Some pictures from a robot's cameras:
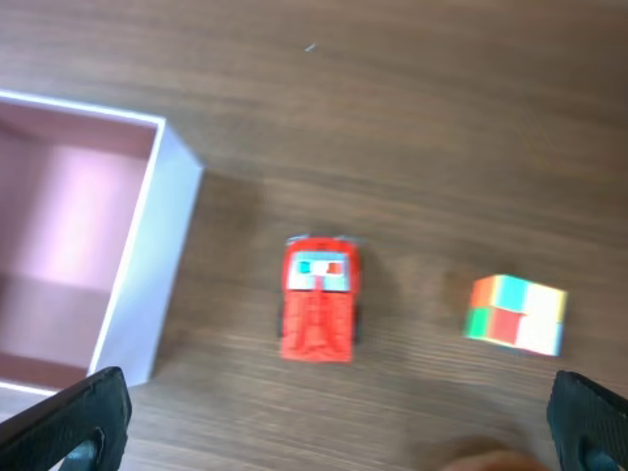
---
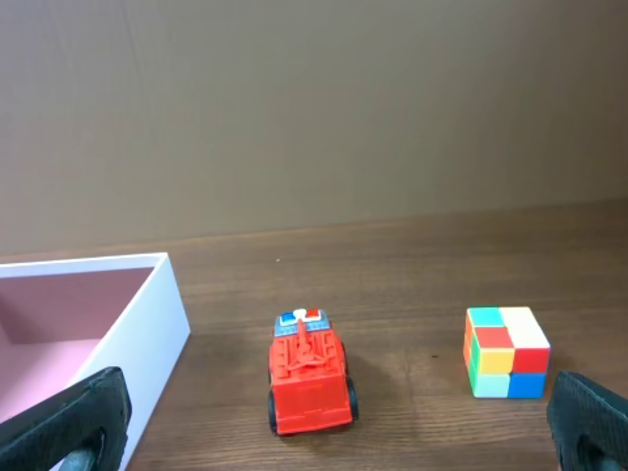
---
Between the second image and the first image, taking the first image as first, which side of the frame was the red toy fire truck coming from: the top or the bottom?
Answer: The top.
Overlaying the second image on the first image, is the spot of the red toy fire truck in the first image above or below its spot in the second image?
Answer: Above.
